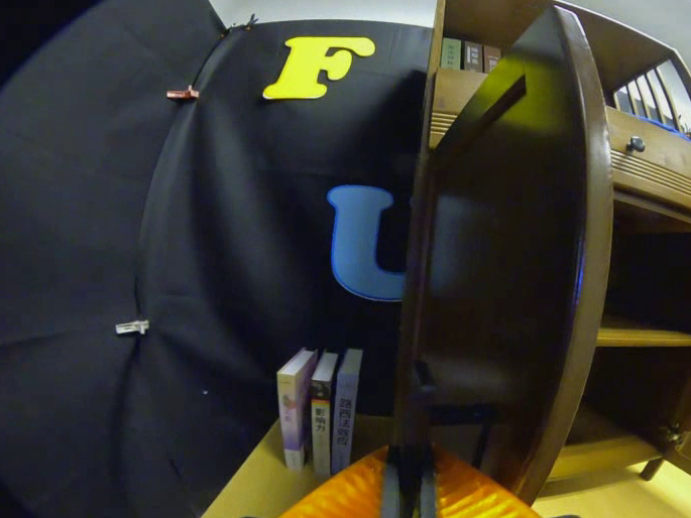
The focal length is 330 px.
Is point (x=639, y=408) less than 30 cm away from where the picture was taken?
Answer:
no
Quick one: depth of point (x=186, y=448) in cm? Round it.
Answer:
77 cm
If I'm looking through this camera, how far away is point (x=373, y=183) in cm? Round it.
Answer:
79 cm
How far does the camera sit from point (x=289, y=248) in cm? Round it.
Answer:
80 cm
